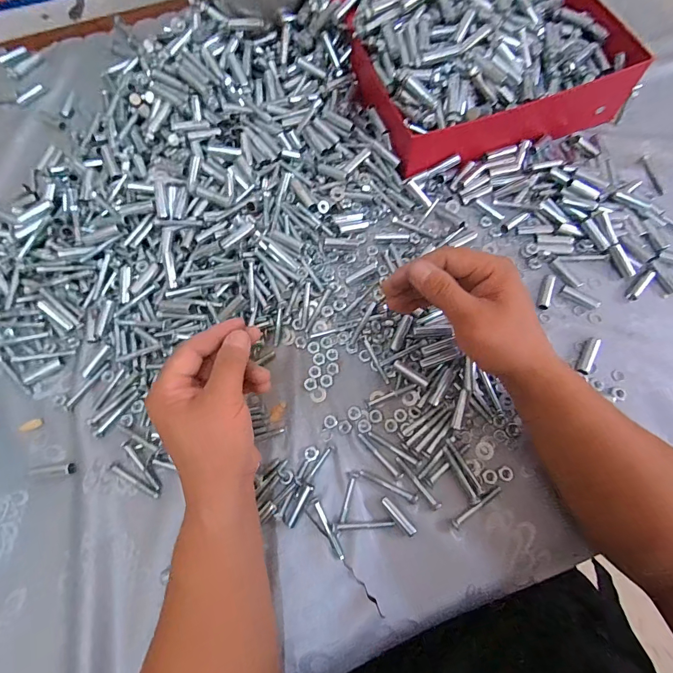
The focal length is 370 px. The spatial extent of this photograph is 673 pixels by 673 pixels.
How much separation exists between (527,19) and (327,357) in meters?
0.442

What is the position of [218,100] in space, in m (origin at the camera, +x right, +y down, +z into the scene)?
(-0.148, -0.296, 0.472)

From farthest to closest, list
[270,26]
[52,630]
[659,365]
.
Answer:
[270,26] > [659,365] > [52,630]

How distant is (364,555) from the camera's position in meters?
0.328

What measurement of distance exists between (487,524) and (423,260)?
24.4cm

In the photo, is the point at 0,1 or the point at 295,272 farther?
the point at 0,1

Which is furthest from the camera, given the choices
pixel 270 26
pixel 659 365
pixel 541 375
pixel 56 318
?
pixel 270 26

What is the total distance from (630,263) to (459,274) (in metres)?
0.257

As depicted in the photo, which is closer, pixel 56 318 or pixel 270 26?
pixel 56 318

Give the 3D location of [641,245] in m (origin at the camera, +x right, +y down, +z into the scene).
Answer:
(0.341, -0.101, 0.401)

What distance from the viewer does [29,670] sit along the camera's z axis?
31.5 centimetres

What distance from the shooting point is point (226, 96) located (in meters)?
0.478

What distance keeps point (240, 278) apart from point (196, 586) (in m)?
0.270

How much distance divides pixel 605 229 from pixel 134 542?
572 millimetres

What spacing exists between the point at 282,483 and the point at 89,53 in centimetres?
65.6

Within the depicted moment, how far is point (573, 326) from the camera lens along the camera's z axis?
38.6 cm

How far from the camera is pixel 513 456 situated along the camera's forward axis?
34.9cm

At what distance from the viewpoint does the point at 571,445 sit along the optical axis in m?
0.290

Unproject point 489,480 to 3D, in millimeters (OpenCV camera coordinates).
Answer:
(143, 134, 341)

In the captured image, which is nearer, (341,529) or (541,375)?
(541,375)

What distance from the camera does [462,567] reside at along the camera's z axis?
323 mm

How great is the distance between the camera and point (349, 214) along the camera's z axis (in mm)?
440

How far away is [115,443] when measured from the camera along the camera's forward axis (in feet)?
1.210
